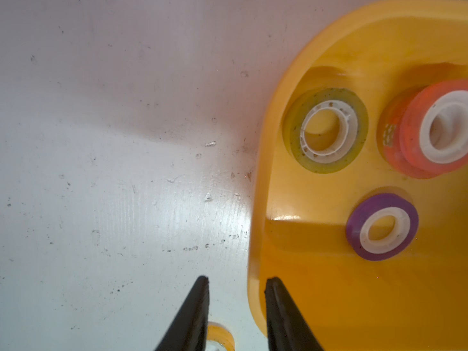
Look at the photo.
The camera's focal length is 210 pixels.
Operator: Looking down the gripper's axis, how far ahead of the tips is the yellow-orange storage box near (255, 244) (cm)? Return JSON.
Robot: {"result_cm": 0.9}
